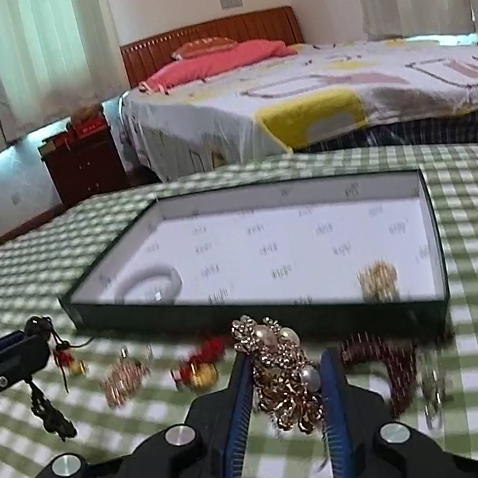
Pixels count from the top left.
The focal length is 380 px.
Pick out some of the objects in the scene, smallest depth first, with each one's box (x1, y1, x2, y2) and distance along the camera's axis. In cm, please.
1. dark red beaded bracelet: [340, 333, 417, 417], 21.8 cm
2. white bangle: [114, 265, 183, 303], 33.5 cm
3. red pillow: [139, 40, 297, 93], 193.4 cm
4. red pillow: [172, 36, 238, 61], 203.8 cm

